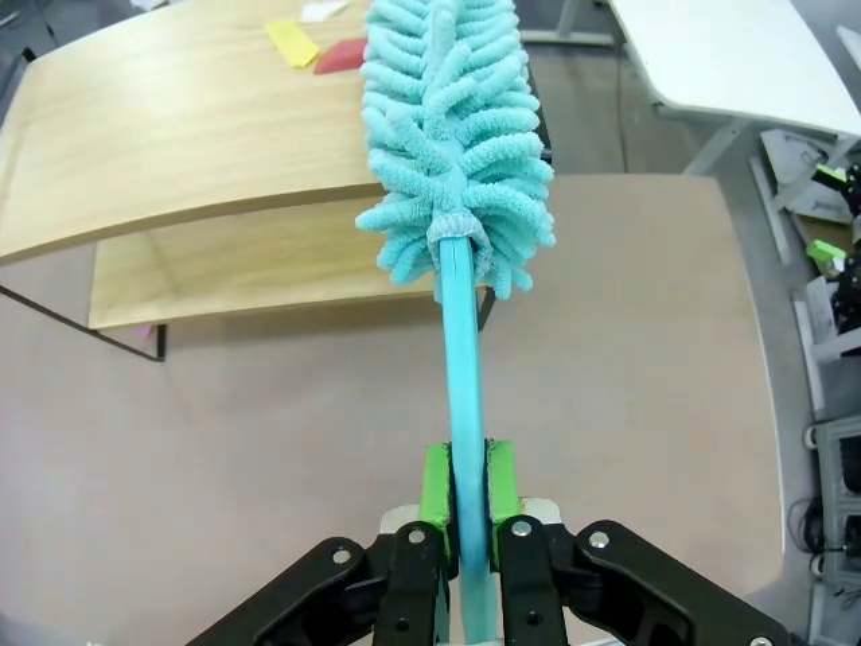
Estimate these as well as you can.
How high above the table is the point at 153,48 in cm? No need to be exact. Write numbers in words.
Zero centimetres
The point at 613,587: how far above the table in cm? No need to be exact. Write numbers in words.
Eleven centimetres
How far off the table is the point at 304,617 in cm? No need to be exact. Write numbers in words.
Eleven centimetres
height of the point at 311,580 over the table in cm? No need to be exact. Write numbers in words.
Eleven centimetres
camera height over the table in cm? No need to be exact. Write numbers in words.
Twenty-one centimetres
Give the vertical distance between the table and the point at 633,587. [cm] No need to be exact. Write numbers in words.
Twelve centimetres
